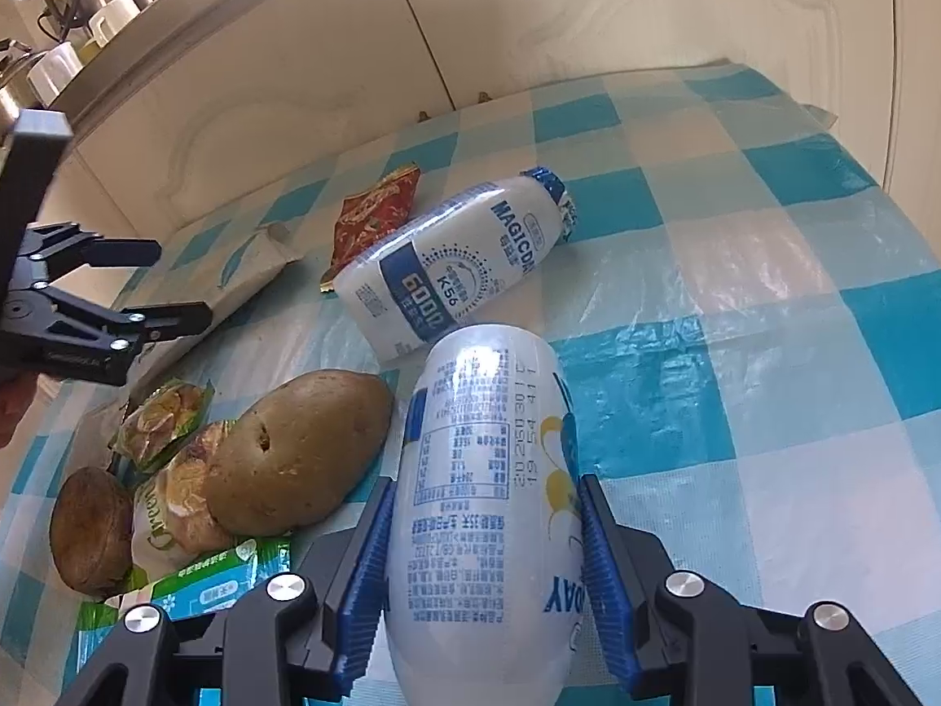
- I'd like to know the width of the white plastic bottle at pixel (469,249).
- 3.9 cm
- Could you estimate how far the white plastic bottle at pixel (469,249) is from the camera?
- 17.3 cm
